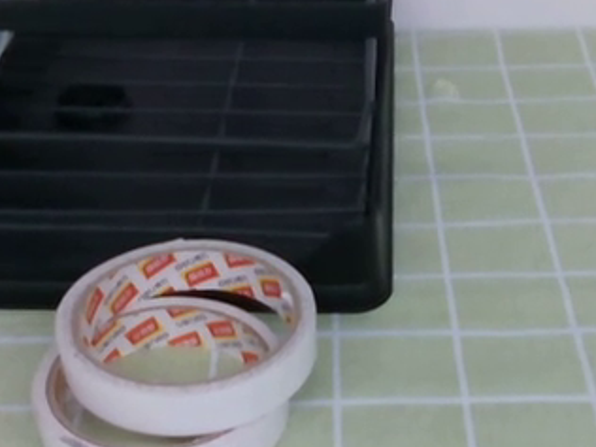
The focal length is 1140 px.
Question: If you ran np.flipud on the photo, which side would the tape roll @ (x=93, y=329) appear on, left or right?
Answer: Left.

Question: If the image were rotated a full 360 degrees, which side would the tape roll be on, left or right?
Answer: Left.

